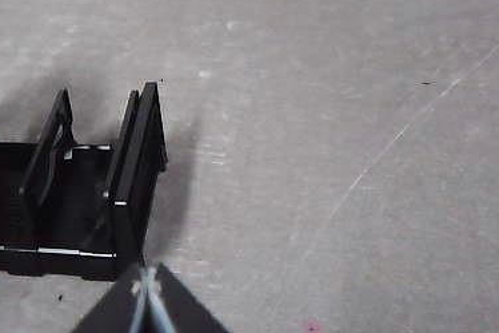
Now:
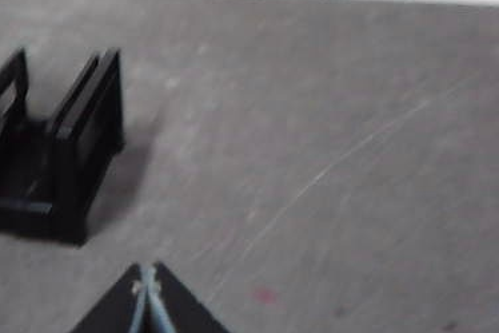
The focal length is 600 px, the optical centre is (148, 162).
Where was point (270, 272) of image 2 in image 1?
[314, 300]
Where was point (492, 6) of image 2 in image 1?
out of view
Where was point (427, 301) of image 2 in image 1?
[458, 323]
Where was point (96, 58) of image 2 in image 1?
[137, 96]
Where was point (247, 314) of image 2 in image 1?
out of view
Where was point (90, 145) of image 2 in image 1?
[139, 191]
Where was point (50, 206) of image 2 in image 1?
[112, 255]
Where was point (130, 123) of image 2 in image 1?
[168, 135]
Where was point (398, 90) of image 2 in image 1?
[430, 64]
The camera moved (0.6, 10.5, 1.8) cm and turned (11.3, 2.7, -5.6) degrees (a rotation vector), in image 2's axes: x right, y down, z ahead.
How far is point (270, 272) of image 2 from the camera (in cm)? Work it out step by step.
Match in image 1: (314, 300)
Lens distortion: small
With the camera's turn undone = (314, 300) rotated by (-11.3, -2.7, 5.6) degrees = (273, 445)
Disparity in y = 445 − 272 = 173 px
Pixels from centre = 445 − 162 = 283 px
Depth = (focal length × move down − pixels from centre × move ahead) ÷ disparity = (600 × 10.5 − 283 × 1.8) ÷ 173 = (6300 − 509.4) ÷ 173 = 5790.6 ÷ 173 = 33.5 cm
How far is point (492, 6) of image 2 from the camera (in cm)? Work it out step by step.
Match in image 1: out of view, so can't triangulate
Depth ≈ 70.4 cm
